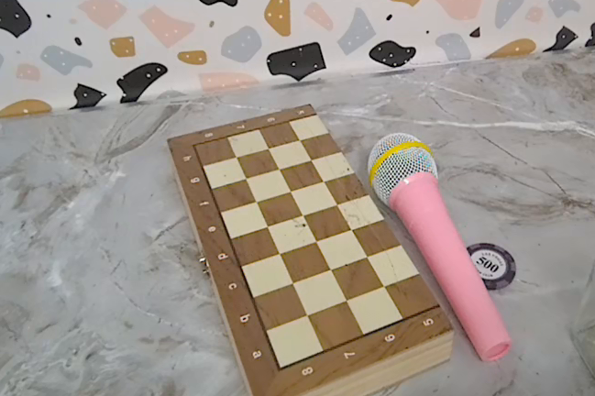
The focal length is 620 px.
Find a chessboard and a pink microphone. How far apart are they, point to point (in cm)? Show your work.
Chessboard: at (336, 321), depth ≈ 36.3 cm
Pink microphone: at (403, 164), depth ≈ 44.1 cm
Difference across the image ≈ 9.9 cm
Depth difference = 44.1 - 36.3 = 7.8 cm
Total distance = √(difference across the image² + depth difference²) = √(9.9² + 7.8²) = 12.6 cm
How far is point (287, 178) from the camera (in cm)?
44.8
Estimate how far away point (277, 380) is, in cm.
33.5
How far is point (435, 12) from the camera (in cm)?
62.1
